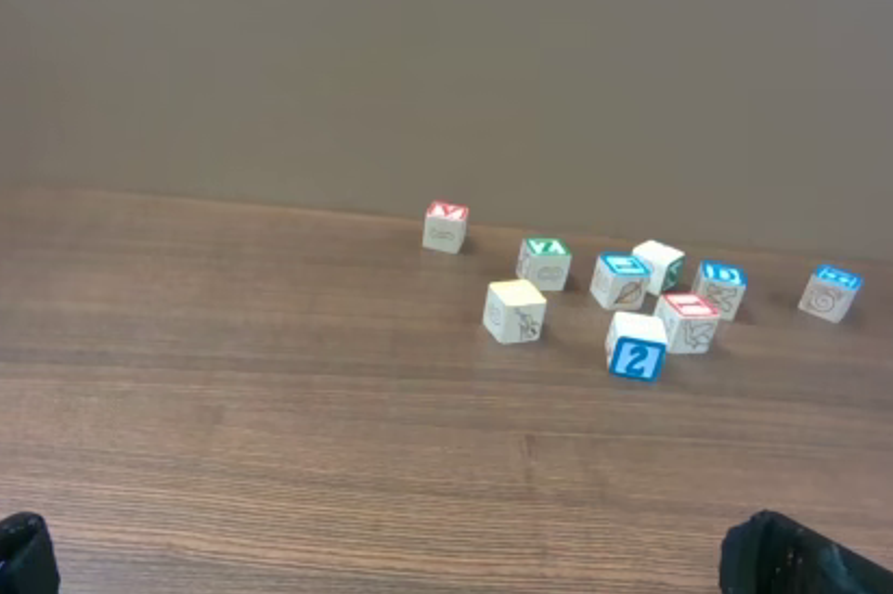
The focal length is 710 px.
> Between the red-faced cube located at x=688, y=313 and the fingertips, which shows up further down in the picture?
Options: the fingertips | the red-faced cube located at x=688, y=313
the fingertips
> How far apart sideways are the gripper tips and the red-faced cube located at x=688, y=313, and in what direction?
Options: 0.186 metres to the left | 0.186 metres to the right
0.186 metres to the right
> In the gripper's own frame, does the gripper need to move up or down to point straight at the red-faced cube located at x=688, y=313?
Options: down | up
down
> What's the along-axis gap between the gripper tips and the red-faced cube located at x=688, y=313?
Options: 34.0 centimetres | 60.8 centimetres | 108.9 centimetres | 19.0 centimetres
34.0 centimetres
